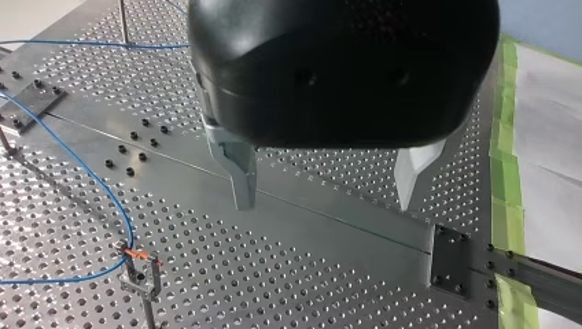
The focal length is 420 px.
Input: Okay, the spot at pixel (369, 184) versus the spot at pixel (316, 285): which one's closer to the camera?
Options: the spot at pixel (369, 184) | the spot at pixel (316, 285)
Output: the spot at pixel (316, 285)
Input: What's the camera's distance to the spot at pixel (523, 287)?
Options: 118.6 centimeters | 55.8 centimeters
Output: 55.8 centimeters
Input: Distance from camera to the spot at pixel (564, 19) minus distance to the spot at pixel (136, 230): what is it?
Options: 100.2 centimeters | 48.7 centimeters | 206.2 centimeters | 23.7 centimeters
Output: 48.7 centimeters
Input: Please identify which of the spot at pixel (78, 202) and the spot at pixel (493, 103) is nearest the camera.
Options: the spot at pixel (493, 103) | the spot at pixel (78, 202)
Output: the spot at pixel (78, 202)
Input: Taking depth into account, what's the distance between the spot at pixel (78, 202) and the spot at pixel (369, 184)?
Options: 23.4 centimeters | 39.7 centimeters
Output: 39.7 centimeters
